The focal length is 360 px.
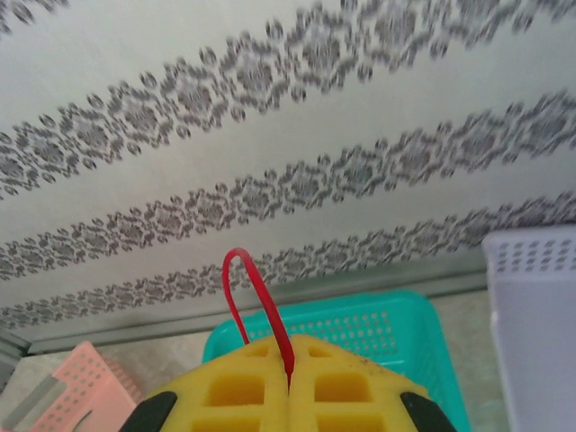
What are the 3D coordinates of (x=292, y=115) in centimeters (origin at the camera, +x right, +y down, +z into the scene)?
(0.4, -9.7, 32.9)

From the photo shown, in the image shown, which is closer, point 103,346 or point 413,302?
point 413,302

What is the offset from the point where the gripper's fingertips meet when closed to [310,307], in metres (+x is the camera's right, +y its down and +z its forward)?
(0.025, 0.064, 0.310)

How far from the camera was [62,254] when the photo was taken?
502 mm

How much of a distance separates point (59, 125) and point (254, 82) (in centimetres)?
20.1

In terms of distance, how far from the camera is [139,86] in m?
0.314

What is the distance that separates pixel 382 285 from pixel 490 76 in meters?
0.312

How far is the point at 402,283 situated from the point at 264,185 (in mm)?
261

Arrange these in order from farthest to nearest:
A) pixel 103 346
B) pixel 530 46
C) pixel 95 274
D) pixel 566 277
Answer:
pixel 103 346 > pixel 95 274 > pixel 566 277 > pixel 530 46

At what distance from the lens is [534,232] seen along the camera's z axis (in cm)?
38.8

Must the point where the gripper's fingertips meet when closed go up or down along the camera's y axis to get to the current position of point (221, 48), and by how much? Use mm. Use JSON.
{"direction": "up", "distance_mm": 175}

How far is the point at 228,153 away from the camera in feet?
1.194

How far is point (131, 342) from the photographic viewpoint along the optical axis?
2.055 ft

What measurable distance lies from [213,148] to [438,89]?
217 millimetres

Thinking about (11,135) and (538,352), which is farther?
(538,352)

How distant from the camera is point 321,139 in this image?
347 millimetres

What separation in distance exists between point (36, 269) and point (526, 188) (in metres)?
0.670

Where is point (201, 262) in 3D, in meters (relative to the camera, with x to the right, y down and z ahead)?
(-0.123, 0.060, 0.502)

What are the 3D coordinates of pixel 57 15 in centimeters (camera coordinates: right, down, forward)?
(-18.0, -15.9, 27.3)

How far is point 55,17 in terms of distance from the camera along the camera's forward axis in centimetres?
27.4

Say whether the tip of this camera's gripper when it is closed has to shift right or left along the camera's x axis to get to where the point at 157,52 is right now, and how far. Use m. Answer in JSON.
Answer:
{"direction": "left", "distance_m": 0.109}

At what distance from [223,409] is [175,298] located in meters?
0.556

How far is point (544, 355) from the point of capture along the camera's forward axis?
37.8cm

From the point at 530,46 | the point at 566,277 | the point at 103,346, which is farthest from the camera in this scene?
the point at 103,346

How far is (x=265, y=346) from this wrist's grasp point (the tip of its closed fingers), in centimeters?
1.3

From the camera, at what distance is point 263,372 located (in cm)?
7.1

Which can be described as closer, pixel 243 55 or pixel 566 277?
pixel 243 55
